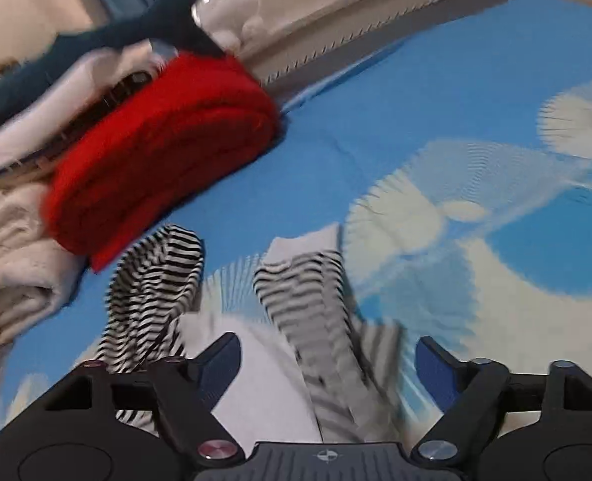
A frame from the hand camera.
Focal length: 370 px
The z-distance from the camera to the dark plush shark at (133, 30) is 0.743 metres.
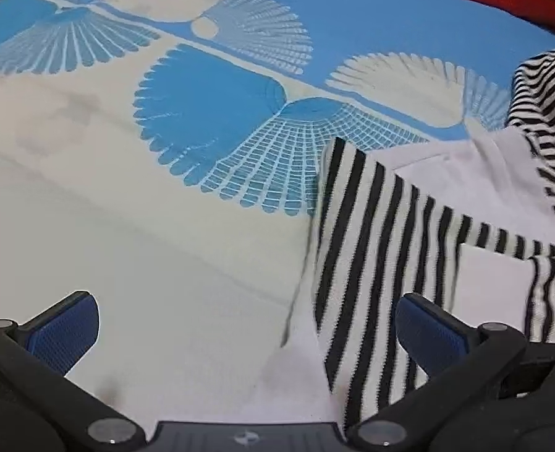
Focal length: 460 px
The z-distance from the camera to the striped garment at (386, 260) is 0.277 metres.
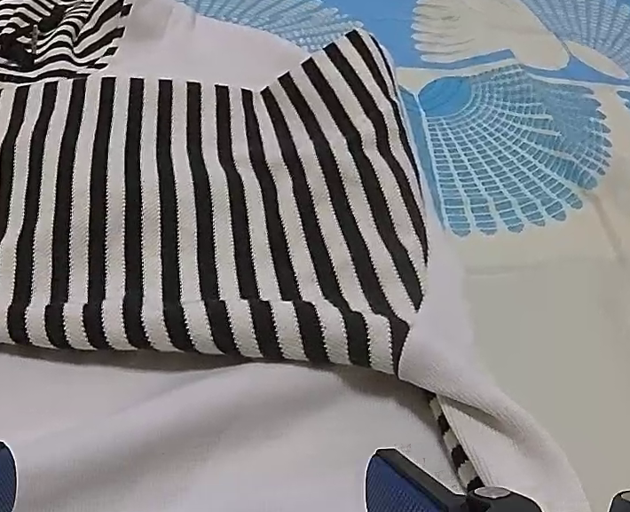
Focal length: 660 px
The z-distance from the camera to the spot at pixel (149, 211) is 0.301 metres.
